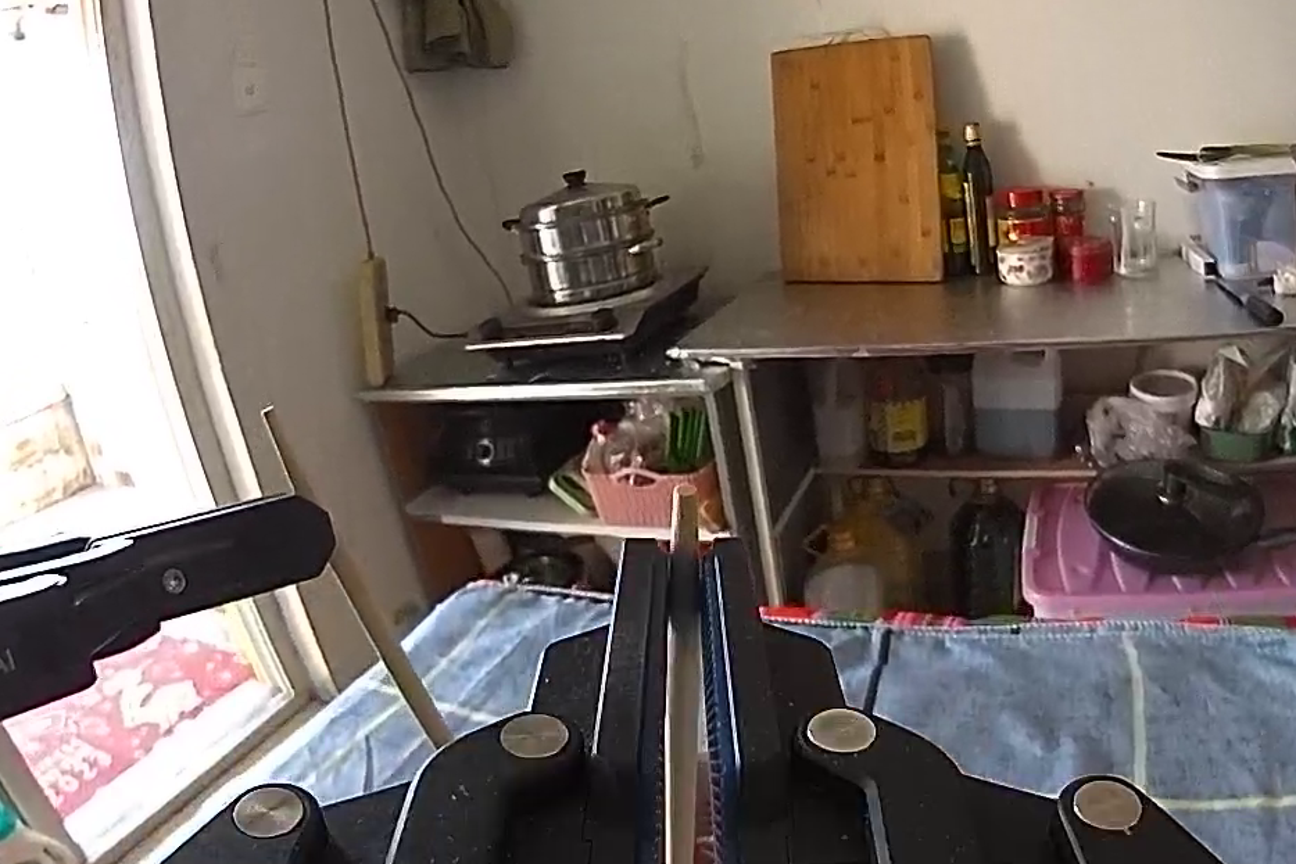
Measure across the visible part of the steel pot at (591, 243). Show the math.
Real size ≈ 23.9 cm
Edges: (521, 258), (650, 215)
Size in pixels = √((650 − 521)² + (258 − 215)²) = 136 px
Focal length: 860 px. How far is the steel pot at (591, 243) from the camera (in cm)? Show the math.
Depth = focal length × real size ÷ size in pixels = 860 × 23.9 ÷ 136 = 151.1 cm
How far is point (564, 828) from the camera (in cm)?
7.0
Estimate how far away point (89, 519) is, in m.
2.965
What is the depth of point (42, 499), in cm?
312.7
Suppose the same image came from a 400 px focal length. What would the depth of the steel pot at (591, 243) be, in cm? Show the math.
Depth = focal length × real size ÷ size in pixels = 400 × 23.9 ÷ 136 = 70.3 cm
